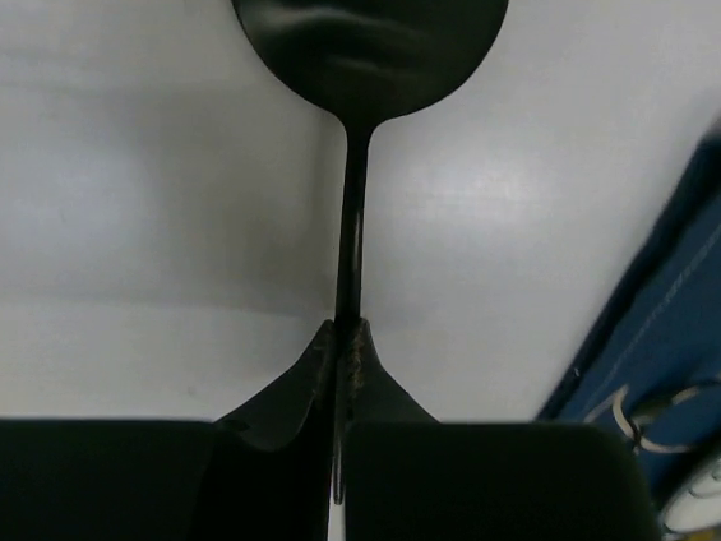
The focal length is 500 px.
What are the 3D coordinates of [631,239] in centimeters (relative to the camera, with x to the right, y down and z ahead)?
(9.4, -1.1, 17.1)

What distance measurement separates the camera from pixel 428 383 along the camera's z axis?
0.635ft

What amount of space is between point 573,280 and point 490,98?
83 millimetres

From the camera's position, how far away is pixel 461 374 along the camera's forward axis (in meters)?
0.20

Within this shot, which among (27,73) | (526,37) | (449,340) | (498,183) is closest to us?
(27,73)

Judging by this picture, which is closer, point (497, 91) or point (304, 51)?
point (304, 51)

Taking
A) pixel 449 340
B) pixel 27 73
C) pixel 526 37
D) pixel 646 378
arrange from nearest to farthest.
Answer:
pixel 27 73 → pixel 526 37 → pixel 449 340 → pixel 646 378

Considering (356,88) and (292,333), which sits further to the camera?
(292,333)

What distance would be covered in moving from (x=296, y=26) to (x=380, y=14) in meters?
0.02

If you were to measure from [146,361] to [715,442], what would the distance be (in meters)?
0.34

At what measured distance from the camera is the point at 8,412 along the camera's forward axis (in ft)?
0.48

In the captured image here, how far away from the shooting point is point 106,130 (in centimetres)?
10.5

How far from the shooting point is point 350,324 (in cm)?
14.1

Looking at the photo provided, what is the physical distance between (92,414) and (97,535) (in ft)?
0.48

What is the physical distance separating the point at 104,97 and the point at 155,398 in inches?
3.78

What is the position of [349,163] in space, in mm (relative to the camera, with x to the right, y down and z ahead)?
(-3, -25, 119)

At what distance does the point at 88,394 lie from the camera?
0.15m

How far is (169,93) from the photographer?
4.09 inches

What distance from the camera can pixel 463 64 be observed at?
108 millimetres

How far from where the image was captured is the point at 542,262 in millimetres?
167

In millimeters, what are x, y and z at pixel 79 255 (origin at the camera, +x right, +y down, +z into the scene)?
(-68, -4, 121)

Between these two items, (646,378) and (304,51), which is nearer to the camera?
(304,51)
